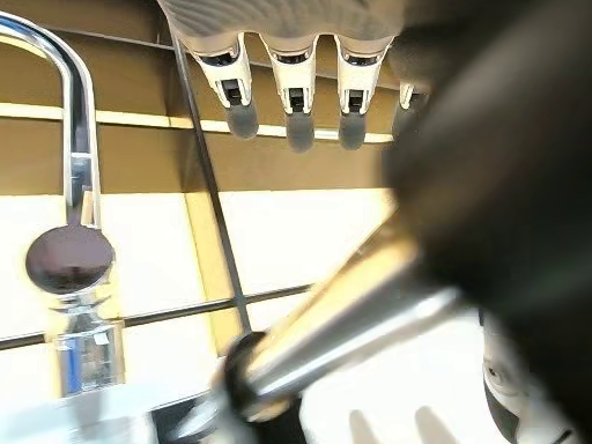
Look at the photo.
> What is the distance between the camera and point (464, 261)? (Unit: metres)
approximately 0.061 metres
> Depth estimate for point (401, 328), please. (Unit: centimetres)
approximately 8.9 centimetres
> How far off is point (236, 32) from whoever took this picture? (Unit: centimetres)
approximately 10.0 centimetres
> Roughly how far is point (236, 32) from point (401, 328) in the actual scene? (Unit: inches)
approximately 3.5 inches
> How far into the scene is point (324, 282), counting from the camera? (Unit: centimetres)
approximately 11.0 centimetres
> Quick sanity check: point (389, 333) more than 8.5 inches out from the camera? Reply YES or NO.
NO
